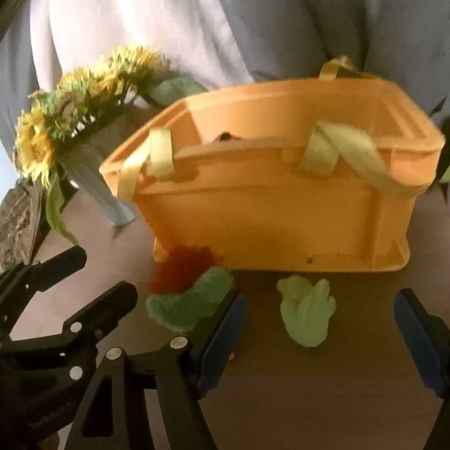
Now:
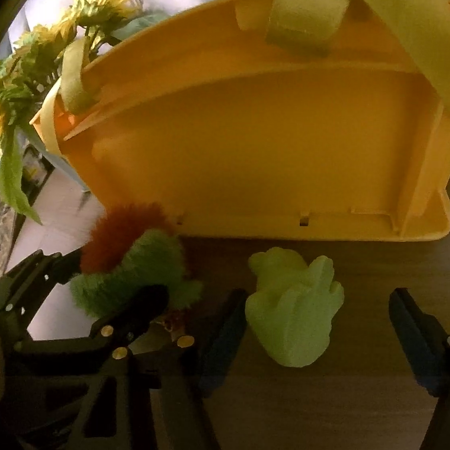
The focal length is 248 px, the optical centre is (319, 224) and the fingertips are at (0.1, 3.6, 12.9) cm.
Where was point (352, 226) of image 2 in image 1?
[340, 262]
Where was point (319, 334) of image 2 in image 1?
[321, 328]
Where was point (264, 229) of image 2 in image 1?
[283, 265]
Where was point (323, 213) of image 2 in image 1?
[321, 255]
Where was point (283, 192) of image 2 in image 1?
[297, 242]
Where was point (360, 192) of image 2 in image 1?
[345, 242]
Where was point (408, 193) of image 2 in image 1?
[374, 242]
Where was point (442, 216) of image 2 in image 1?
[399, 255]
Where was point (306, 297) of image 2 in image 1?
[313, 304]
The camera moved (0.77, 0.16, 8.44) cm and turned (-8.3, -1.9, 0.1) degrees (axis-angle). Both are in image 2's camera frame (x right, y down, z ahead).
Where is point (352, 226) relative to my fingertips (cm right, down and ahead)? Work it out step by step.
Same point in image 1: (340, 262)
Lens distortion: small
Without the rotation = (340, 262) rotated by (8.3, 1.9, -0.1) degrees = (348, 226)
Parallax in x = 348 - 352 = -4 px, too small to triangulate
Estimated depth ≈ 14.9 cm
Right of the camera = (x - centre x) · depth / focal length = (352 - 319) · 14.9 / 248 = 2.0 cm
Down from the camera = (y - centre y) · depth / focal length = (226 - 224) · 14.9 / 248 = 0.1 cm
From the fingertips = (right, down, depth) - fingertips = (2.0, 0.1, 14.9) - (0.1, 3.6, 12.9) = (1.9, -3.5, 2.0) cm
Would the fingertips close on that exact spot? no
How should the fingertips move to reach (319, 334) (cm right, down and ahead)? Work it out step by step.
Same point in image 1: (321, 328)
Lens distortion: small
Without the rotation = (321, 328) rotated by (8.3, 1.9, -0.1) degrees = (329, 288)
Parallax in y = 288 - 334 = -46 px
Pixels from centre = 288 - 224 = 64 px
Depth = (focal length · move down - pixels from centre · move ahead) / parallax = (248 · 0.16 - 64 · 8.44) / (-46) = (39.68 - 540.16) / (-46) = -500.48 / (-46) = 10.9 cm
Right of the camera ≈ 0.0 cm
Down from the camera ≈ 5.2 cm
From the fingertips = (right, down, depth) - fingertips = (0.0, 5.2, 10.9) - (0.1, 3.6, 12.9) = (-0.1, 1.6, -2.0) cm
Would the fingertips close on that exact spot? yes
